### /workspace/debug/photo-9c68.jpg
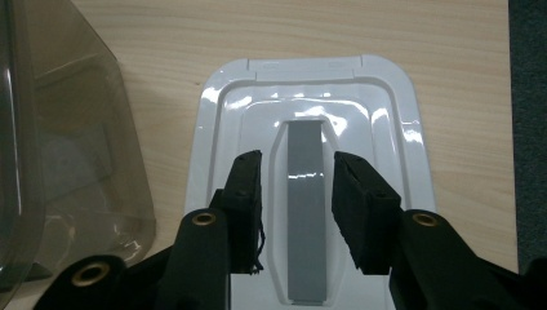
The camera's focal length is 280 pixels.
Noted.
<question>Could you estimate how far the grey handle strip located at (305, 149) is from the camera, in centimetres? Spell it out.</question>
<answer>Twenty centimetres</answer>
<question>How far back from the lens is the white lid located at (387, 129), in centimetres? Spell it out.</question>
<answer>Twenty-one centimetres</answer>
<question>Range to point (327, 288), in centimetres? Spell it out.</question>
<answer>Eighteen centimetres</answer>
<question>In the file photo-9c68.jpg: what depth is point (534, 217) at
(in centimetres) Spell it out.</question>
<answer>Seventy-two centimetres</answer>
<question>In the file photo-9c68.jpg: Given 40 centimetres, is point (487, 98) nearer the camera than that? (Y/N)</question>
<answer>Y</answer>
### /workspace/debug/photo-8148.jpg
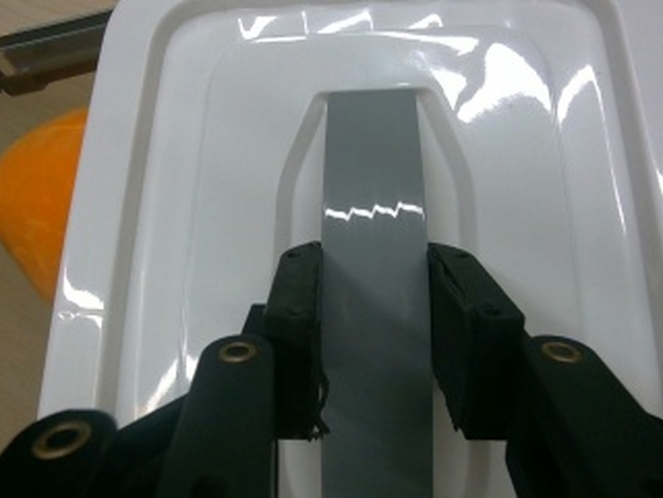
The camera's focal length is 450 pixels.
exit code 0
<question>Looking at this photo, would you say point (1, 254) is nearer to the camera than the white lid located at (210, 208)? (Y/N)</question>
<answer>N</answer>
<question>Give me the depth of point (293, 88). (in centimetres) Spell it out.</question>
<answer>Eighteen centimetres</answer>
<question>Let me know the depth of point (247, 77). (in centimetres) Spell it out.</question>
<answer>Eighteen centimetres</answer>
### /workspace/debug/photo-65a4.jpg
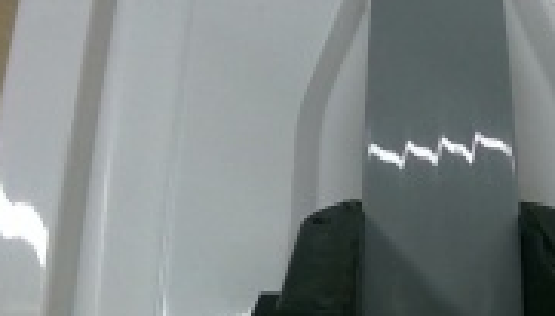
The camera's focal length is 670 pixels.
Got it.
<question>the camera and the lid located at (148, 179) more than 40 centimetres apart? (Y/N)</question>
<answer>N</answer>
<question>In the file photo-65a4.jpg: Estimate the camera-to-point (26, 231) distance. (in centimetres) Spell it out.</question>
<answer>Seventeen centimetres</answer>
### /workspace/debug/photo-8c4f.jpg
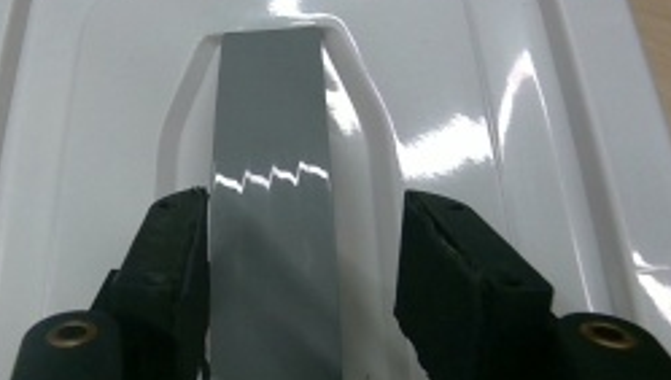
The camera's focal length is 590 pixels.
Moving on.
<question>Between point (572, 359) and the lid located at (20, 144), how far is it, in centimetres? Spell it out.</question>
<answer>Fourteen centimetres</answer>
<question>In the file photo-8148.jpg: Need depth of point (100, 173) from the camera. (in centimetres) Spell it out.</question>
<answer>Seventeen centimetres</answer>
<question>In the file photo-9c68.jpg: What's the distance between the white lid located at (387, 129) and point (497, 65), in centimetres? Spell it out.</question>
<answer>Eleven centimetres</answer>
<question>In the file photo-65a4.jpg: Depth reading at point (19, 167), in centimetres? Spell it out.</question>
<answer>Eighteen centimetres</answer>
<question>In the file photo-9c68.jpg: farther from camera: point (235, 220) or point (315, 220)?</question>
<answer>Point (315, 220)</answer>
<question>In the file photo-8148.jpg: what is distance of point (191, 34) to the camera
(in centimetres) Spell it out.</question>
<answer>Nineteen centimetres</answer>
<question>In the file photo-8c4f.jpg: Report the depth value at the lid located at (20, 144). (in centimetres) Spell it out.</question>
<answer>Fifteen centimetres</answer>
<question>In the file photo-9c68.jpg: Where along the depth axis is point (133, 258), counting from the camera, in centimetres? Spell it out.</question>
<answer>Twenty centimetres</answer>
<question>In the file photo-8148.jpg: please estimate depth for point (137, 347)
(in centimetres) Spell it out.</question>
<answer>Fifteen centimetres</answer>
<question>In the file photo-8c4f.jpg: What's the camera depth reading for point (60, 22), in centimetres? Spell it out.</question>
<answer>Sixteen centimetres</answer>
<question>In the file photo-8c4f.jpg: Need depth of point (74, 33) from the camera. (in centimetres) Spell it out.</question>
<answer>Sixteen centimetres</answer>
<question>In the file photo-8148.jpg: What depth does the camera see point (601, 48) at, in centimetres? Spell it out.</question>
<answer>Seventeen centimetres</answer>
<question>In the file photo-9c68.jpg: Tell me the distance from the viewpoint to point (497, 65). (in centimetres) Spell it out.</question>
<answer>Twenty-two centimetres</answer>
